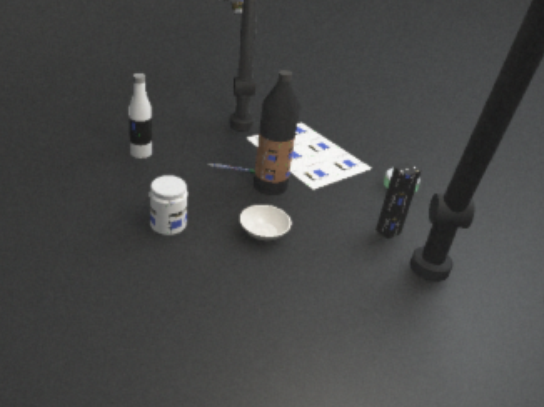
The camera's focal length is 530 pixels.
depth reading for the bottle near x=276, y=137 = 1.26 meters
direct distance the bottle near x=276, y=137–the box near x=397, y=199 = 0.30 meters
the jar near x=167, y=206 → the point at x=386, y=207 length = 0.49 meters
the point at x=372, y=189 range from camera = 1.44 meters
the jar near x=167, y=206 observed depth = 1.14 meters
